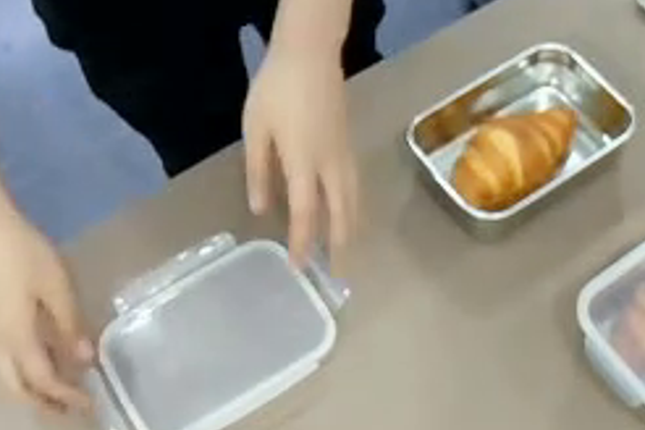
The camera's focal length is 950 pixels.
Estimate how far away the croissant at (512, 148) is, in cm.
83.3
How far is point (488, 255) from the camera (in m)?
0.82
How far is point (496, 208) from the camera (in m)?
0.83
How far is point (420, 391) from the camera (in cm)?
76.5
